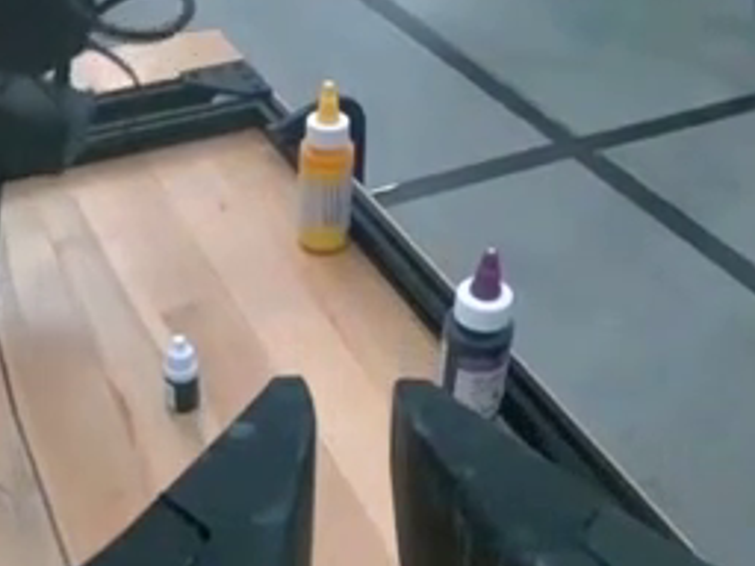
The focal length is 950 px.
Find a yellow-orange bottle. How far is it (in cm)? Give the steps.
Position in the image: (322, 172)
Endpoints: (325, 84), (325, 252)
Size in the image = 252 - 84 = 168 px
True size ~ 11.3 cm
Depth = focal length * true size / size in the image = 950 * 11.3 / 168 = 63.9 cm
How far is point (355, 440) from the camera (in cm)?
52.0
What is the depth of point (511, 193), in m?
2.209
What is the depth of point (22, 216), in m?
0.690
